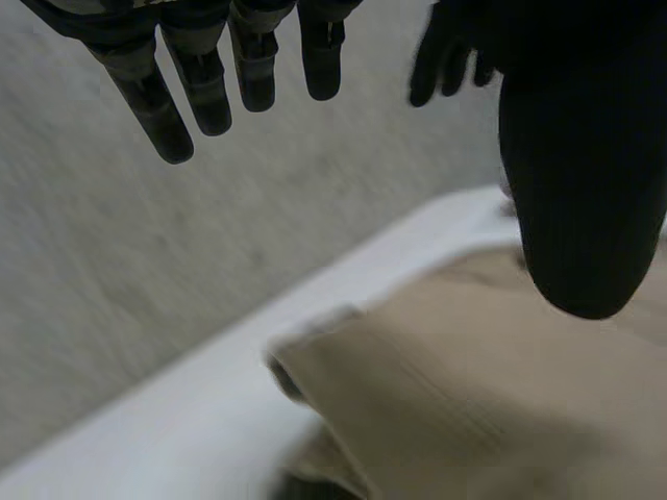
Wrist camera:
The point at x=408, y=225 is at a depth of 745 mm.
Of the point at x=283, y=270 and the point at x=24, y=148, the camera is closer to the point at x=24, y=148.
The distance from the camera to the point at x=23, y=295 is 444 mm.
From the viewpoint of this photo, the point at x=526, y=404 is 220 mm away.
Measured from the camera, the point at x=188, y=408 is 389 mm away.
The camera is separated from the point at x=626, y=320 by 255 mm.
